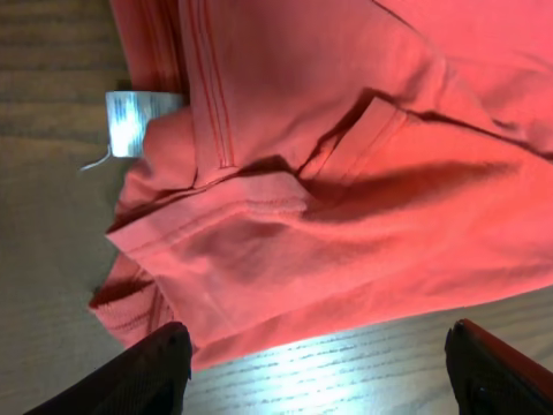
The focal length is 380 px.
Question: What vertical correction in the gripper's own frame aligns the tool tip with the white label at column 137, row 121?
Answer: up 0.030 metres

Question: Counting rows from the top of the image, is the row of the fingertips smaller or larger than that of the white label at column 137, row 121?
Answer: larger

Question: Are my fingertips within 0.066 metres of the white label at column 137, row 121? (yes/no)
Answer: no

